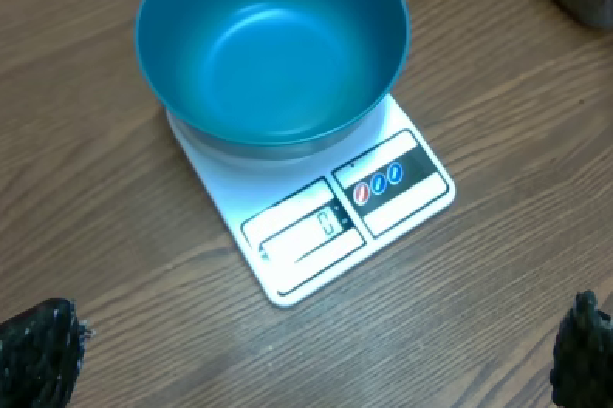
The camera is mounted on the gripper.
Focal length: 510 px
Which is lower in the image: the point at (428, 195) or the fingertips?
The fingertips
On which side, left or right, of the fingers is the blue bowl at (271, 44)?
Left
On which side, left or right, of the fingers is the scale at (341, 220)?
Right
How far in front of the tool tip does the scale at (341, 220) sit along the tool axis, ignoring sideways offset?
21.8 cm
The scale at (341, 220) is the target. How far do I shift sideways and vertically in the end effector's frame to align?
1.0 cm to the right, 12.2 cm down
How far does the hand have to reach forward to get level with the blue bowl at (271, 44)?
30.0 cm
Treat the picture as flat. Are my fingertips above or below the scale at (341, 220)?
Below
